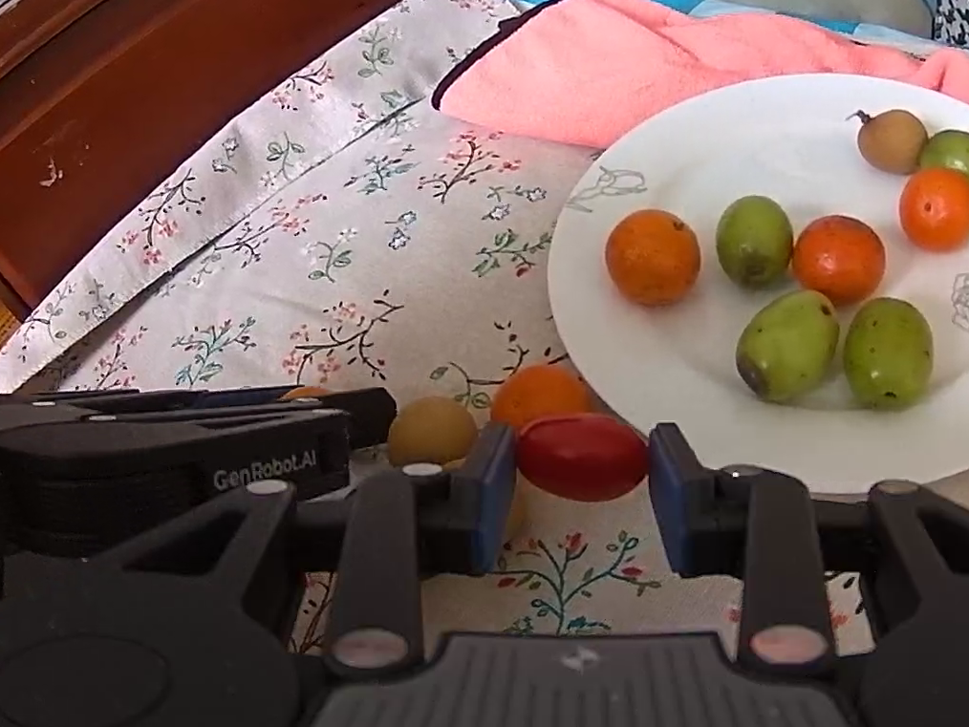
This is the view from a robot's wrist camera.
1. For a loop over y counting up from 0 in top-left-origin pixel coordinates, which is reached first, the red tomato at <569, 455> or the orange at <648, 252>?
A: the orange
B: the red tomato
A: the orange
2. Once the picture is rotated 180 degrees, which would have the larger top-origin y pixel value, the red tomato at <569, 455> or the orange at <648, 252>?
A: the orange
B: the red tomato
A: the orange
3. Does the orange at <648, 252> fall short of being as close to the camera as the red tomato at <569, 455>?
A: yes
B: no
A: yes
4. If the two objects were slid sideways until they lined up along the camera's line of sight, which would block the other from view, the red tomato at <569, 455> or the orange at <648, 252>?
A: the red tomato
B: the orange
A: the red tomato
